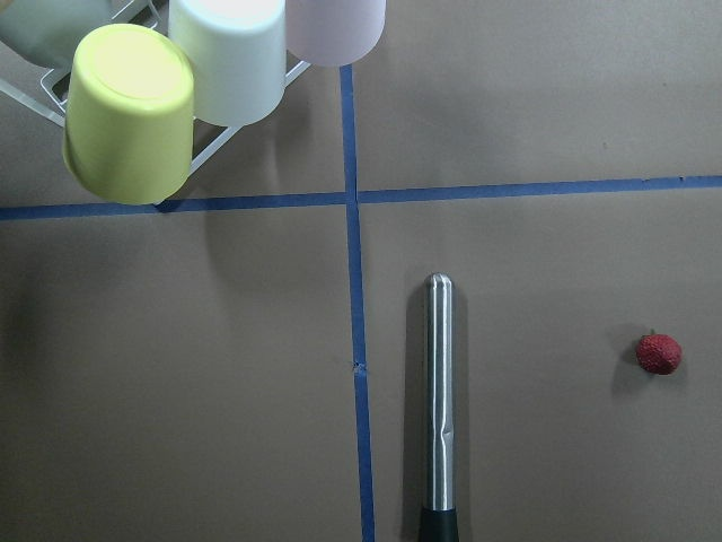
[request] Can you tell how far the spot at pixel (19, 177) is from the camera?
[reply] 41.1 centimeters
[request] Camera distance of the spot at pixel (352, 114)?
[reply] 41.8 centimeters
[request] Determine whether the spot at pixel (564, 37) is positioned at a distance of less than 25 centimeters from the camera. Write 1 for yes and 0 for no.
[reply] 0
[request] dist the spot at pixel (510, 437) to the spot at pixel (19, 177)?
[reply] 43.3 centimeters
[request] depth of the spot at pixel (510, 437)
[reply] 40.5 centimeters
